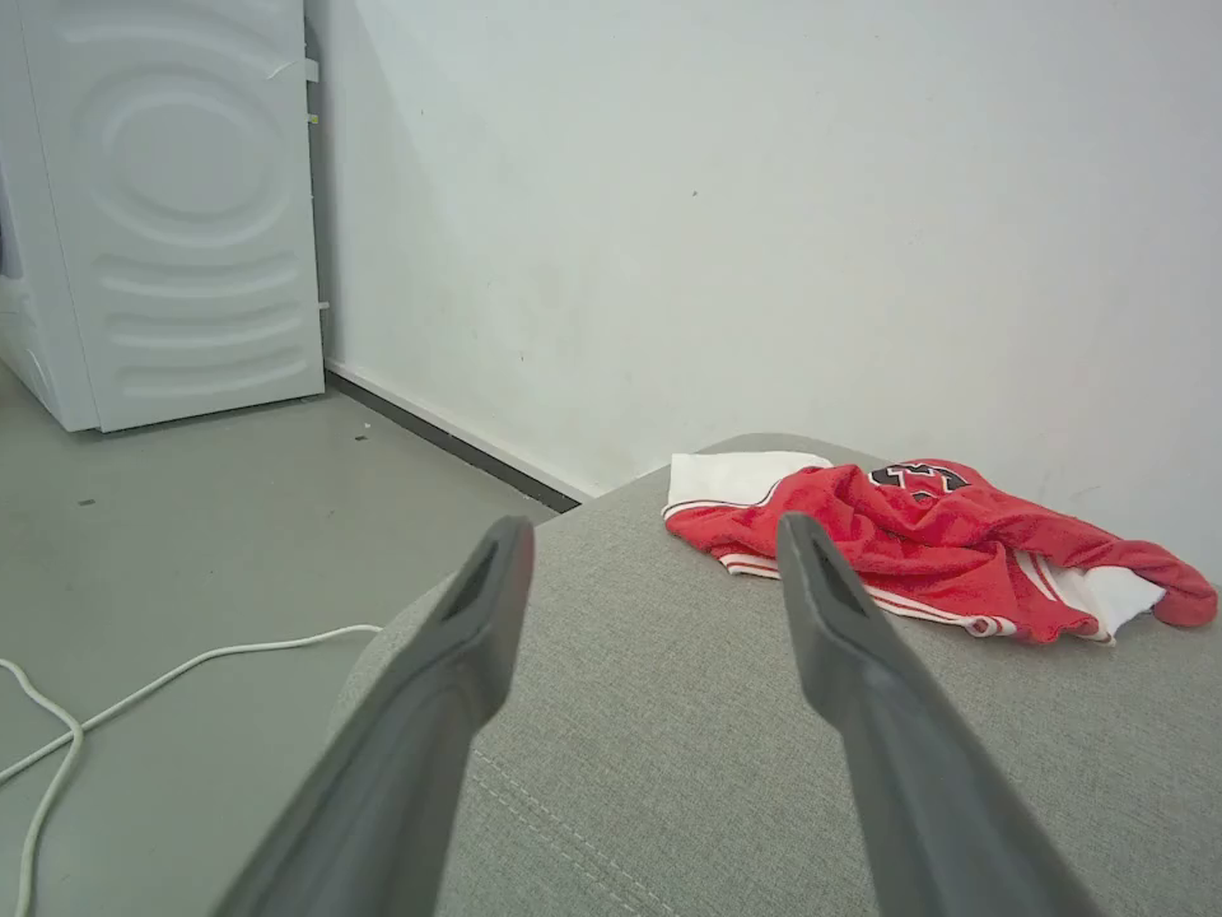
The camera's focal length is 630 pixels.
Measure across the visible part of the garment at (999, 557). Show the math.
True size: about 38.9 cm
Endpoints: (670, 472), (1215, 614)
Size in pixels = sqrt((1215 - 670)^2 + (614 - 472)^2) = 563 px
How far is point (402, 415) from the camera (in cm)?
146.6
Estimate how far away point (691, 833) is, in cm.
25.9
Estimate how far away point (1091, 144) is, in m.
0.585
